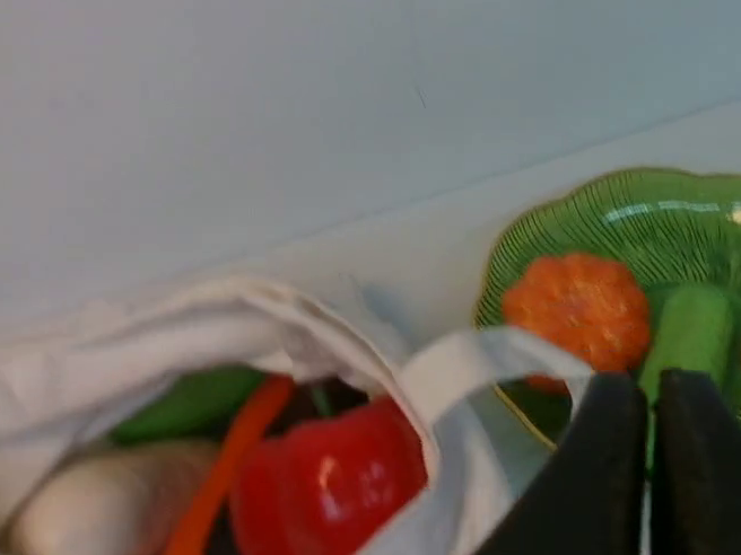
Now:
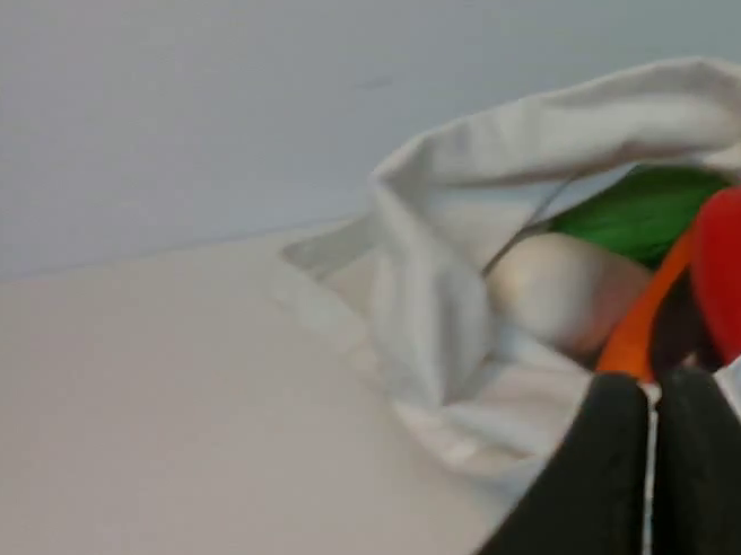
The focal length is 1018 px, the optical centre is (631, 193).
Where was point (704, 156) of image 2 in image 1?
[252, 360]
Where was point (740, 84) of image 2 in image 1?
[279, 318]
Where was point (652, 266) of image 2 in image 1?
[216, 439]
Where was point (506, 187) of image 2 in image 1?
[30, 432]
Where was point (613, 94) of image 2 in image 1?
[142, 326]
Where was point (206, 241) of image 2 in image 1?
out of view
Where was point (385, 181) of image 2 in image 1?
out of view
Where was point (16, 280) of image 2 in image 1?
out of view
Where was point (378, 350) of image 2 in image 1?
out of view
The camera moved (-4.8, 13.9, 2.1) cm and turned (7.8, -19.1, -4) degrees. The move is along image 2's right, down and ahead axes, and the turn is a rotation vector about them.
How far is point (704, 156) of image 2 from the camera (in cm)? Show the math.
Match in image 1: (252, 360)
Lens distortion: small
With the camera's turn undone = (252, 360) rotated by (-7.8, 19.1, 4) degrees = (587, 477)
Shift in y = 477 - 156 = 321 px
Pixels from centre = 477 - 193 = 284 px
Depth = (focal length * move down - pixels from centre * move ahead) / shift = (1018 * 13.9 - 284 * 2.1) / 321 = (14150.2 - 596.4) / 321 = 13553.8 / 321 = 42.2 cm
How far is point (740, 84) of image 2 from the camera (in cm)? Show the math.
Match in image 1: (279, 318)
Lens distortion: small
With the camera's turn undone = (279, 318) rotated by (-7.8, 19.1, 4) degrees = (615, 439)
Shift in y = 439 - 84 = 355 px
Pixels from centre = 439 - 193 = 246 px
Depth = (focal length * move down - pixels from centre * move ahead) / shift = (1018 * 13.9 - 246 * 2.1) / 355 = (14150.2 - 516.6) / 355 = 13633.6 / 355 = 38.4 cm
